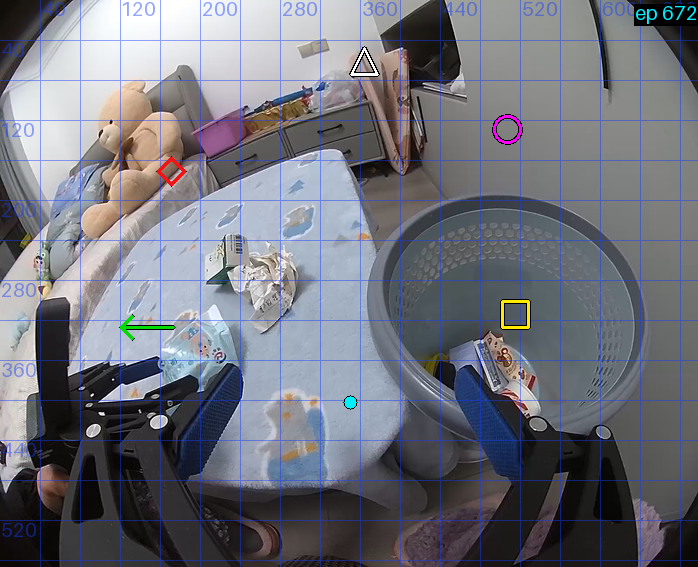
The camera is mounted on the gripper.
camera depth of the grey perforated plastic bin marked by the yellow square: 34.0 centimetres
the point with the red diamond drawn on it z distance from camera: 101.1 centimetres
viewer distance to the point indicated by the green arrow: 34.6 centimetres
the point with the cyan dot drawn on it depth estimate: 18.0 centimetres
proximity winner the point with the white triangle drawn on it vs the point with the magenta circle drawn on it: the point with the magenta circle drawn on it
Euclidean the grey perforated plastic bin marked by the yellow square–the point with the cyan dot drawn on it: 29.5 centimetres
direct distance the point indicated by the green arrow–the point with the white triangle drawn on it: 136.5 centimetres
